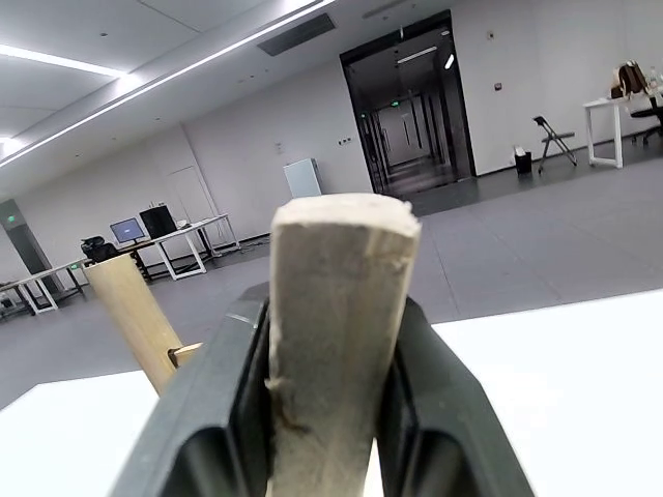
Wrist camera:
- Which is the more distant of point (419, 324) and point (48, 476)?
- Point (48, 476), it's more distant.
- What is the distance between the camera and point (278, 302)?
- Approximately 60 mm.
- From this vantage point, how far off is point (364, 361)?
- Approximately 62 mm.
